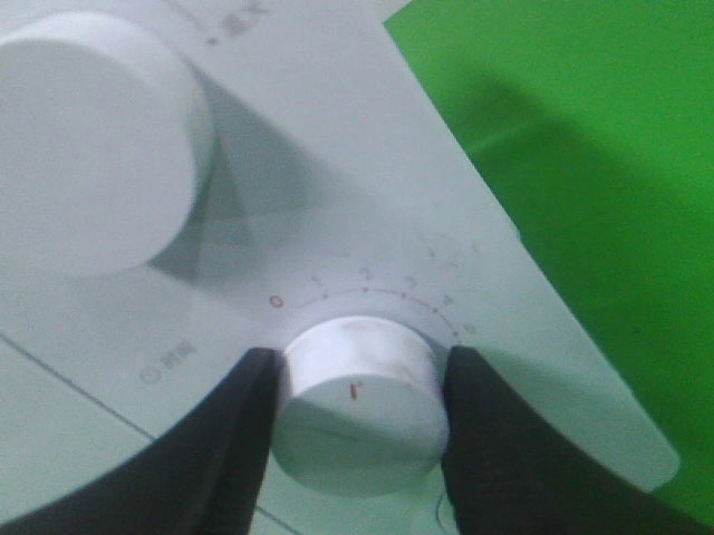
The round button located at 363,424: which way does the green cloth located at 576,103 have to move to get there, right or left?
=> Left
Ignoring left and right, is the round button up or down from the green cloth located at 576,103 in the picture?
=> Down
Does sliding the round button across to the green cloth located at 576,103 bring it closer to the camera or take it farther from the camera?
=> Farther
